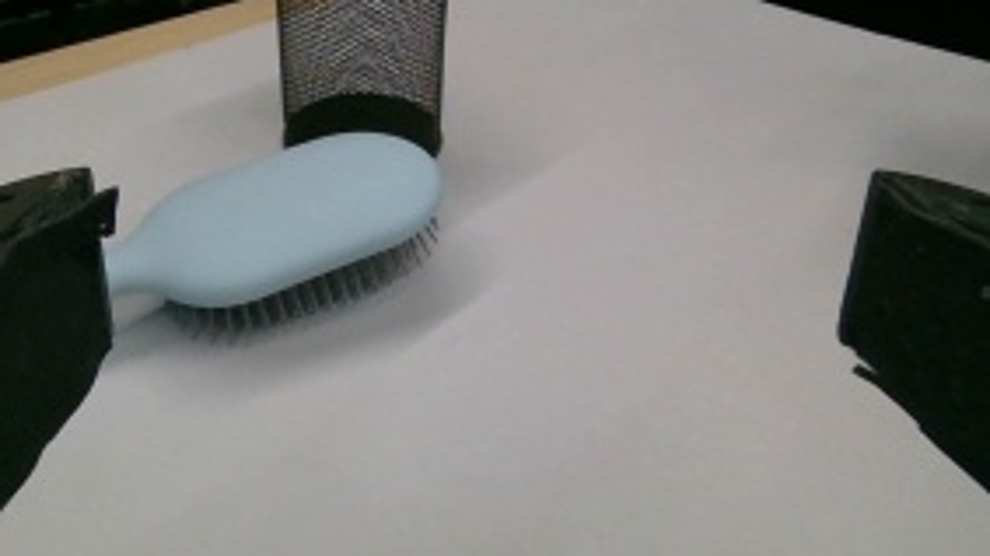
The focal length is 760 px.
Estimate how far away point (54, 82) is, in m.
0.49
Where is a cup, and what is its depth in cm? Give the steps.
Position in the image: (330, 26)
Opposite edges: (282, 32), (443, 43)
Span in pixels = sqrt((443 - 282)**2 + (43 - 32)**2) = 161 px
Real span ~ 7.3 cm
Distance from the camera = focal length * real span / span in pixels = 760 * 7.3 / 161 = 34.5 cm
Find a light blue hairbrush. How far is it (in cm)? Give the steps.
Position in the image: (285, 236)
Opposite edges: (250, 161), (302, 317)
Span in pixels = sqrt((302 - 250)**2 + (317 - 161)**2) = 164 px
Real span ~ 6.4 cm
Distance from the camera = focal length * real span / span in pixels = 760 * 6.4 / 164 = 29.7 cm
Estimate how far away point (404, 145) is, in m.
0.31
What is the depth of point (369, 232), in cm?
27.7
